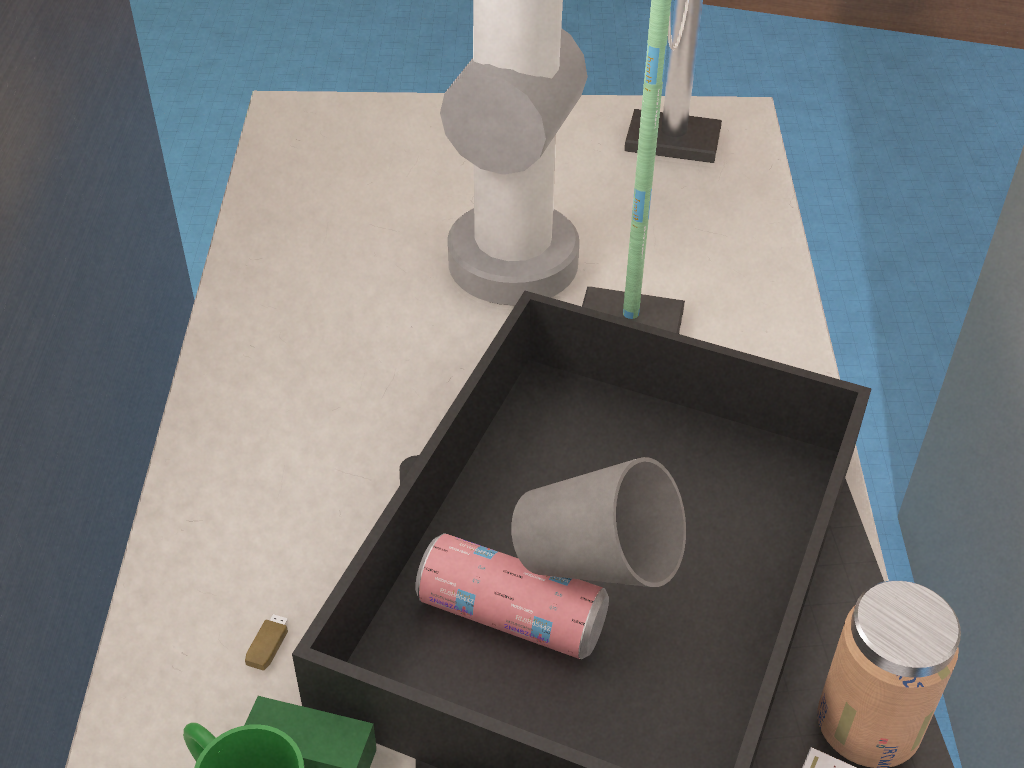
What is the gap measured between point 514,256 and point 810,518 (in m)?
0.37

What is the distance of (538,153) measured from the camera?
109.5cm

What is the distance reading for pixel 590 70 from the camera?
9.614 ft

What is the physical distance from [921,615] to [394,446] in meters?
0.46

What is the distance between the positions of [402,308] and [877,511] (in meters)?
1.08

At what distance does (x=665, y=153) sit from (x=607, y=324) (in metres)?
0.36

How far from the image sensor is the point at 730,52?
9.810ft

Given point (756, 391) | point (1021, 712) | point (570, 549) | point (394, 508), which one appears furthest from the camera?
point (1021, 712)

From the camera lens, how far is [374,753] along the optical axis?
0.89 m

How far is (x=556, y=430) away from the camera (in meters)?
1.10

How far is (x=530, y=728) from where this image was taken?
2.958 feet

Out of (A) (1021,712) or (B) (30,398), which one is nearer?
(B) (30,398)

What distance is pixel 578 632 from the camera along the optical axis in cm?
90.8

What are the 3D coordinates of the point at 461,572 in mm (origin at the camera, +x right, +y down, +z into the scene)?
(-36, 135, 934)

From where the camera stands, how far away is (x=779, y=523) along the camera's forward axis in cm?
103.3

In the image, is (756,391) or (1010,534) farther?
(1010,534)

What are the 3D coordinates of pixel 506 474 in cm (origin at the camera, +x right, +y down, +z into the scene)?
(-0.5, 7.4, 106.7)
